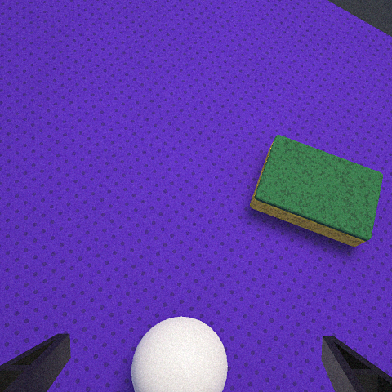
Input: camera to the ball located at (179, 359) distance pls
Output: roughly 22.6 cm
Input: Report the depth value at the sponge located at (317, 191).
Output: roughly 31.3 cm
Input: Estimate the true distance between the surface at (297, 354) and the ball located at (179, 359).
Output: roughly 11.8 cm
Input: How far do you reckon the sponge located at (317, 191) is from the surface at (330, 319)?
Output: roughly 11.1 cm
Input: the surface at (297, 354) further than 22 cm from cam
Return a boolean.
Output: true
